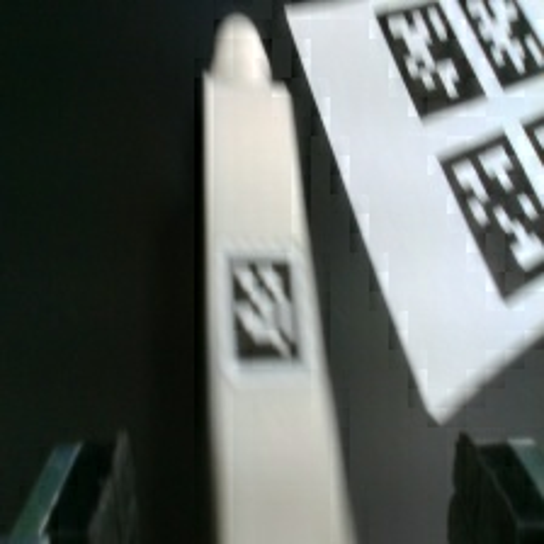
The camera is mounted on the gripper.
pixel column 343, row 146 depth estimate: 18 centimetres
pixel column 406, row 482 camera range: 14 centimetres
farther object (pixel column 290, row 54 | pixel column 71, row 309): Pixel column 290, row 54
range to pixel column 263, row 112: 14 centimetres
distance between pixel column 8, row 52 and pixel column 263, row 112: 12 centimetres
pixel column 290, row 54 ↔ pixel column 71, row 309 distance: 12 centimetres
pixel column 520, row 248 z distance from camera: 18 centimetres
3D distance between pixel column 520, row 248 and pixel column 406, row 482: 10 centimetres
